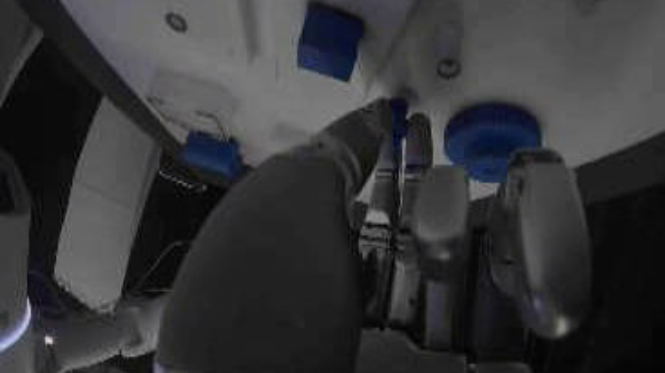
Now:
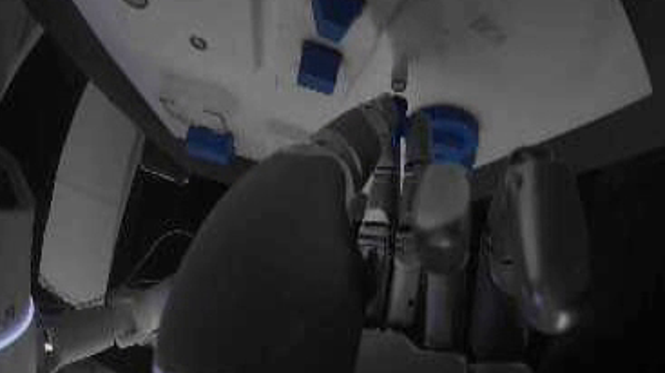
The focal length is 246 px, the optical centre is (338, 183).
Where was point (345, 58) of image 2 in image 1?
[369, 28]
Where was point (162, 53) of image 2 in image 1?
[142, 41]
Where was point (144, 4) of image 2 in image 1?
out of view
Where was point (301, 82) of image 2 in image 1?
[307, 65]
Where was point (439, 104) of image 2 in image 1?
[494, 100]
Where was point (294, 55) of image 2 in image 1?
[296, 26]
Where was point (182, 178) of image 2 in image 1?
[198, 185]
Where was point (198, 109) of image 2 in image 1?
[190, 110]
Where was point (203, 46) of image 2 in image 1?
[183, 26]
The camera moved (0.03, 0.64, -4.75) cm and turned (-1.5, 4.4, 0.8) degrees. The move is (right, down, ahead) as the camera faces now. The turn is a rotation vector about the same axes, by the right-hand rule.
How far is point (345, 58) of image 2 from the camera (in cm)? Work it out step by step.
In image 1: (369, 28)
Lens distortion: too large to triangulate
Depth by eye: about 13.6 cm
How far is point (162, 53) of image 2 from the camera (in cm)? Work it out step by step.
In image 1: (142, 41)
Lens distortion: too large to triangulate
Depth by eye: about 15.9 cm
